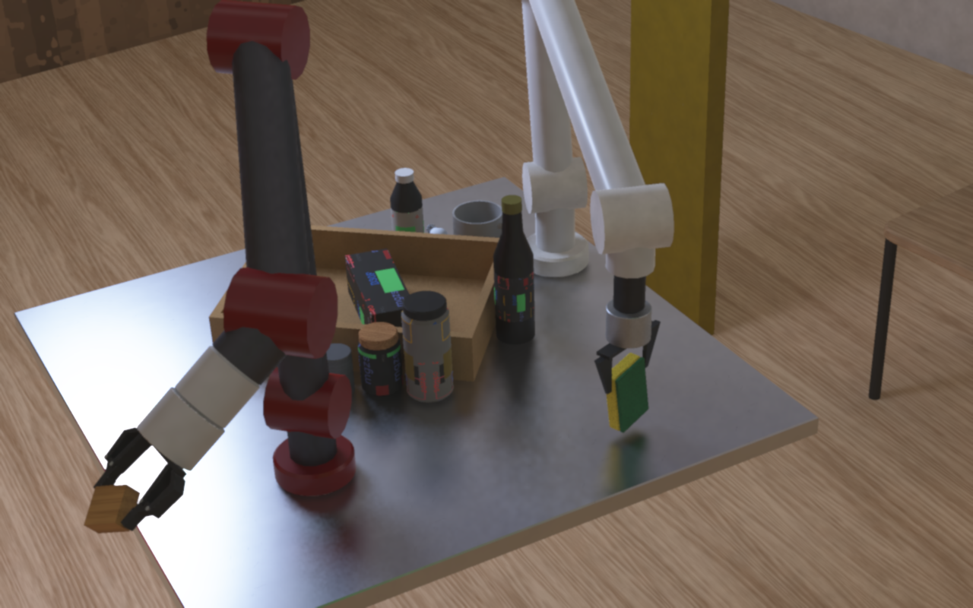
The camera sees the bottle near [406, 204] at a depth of 2.58 m.
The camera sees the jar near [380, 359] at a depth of 2.25 m.
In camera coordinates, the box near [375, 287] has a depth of 2.42 m.
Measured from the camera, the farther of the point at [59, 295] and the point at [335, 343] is the point at [59, 295].
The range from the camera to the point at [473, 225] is 2.58 m.
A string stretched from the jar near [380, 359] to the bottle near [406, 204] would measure 0.40 m.
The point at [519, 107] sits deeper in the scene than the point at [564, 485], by 3.19 m.
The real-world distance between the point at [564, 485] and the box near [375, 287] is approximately 0.50 m.
